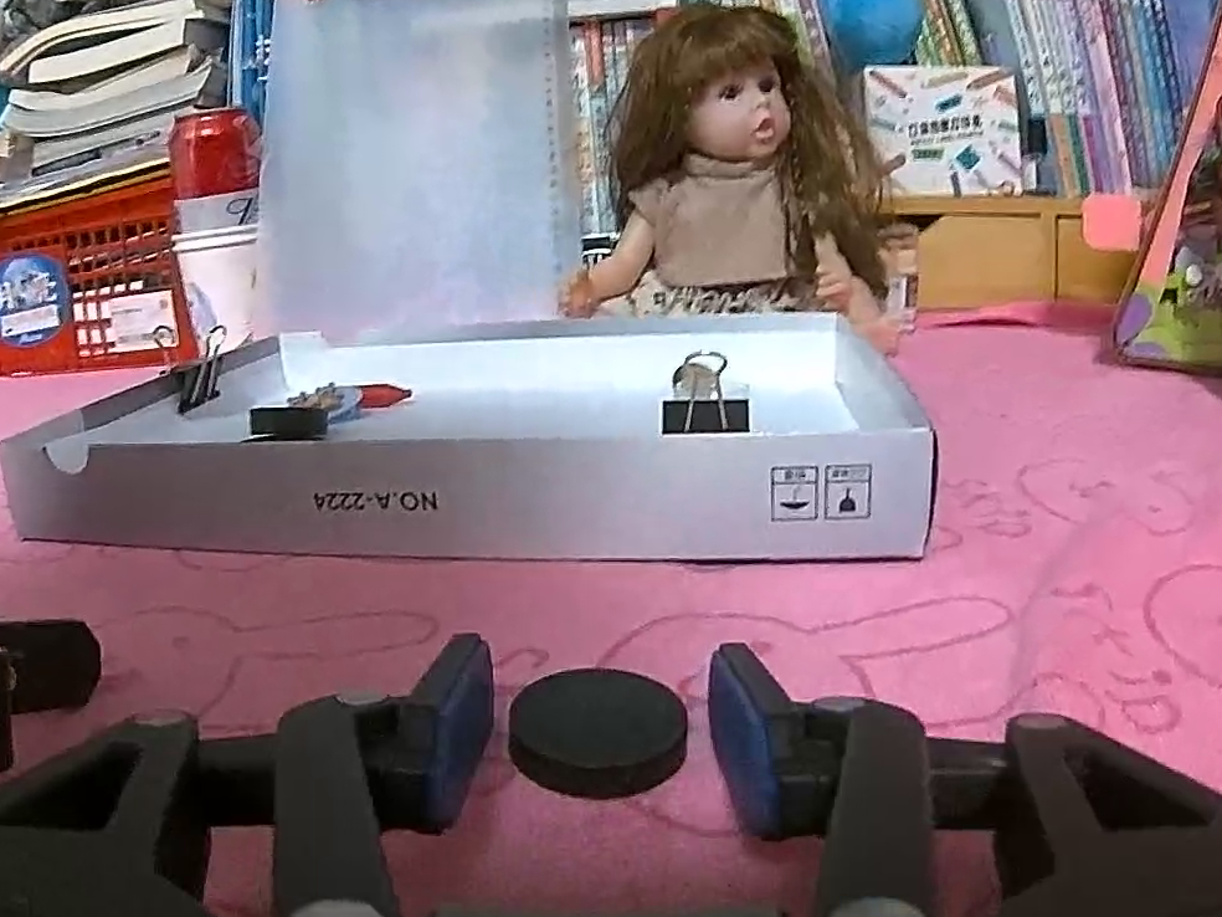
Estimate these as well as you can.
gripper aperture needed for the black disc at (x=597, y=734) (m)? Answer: About 0.031 metres, judging by the image.
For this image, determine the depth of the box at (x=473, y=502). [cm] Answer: Somewhere near 25.3 centimetres.
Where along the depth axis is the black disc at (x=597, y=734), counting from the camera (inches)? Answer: That's 6.1 inches.
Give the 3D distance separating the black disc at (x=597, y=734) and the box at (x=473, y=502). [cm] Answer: Estimated: 11.0 centimetres.
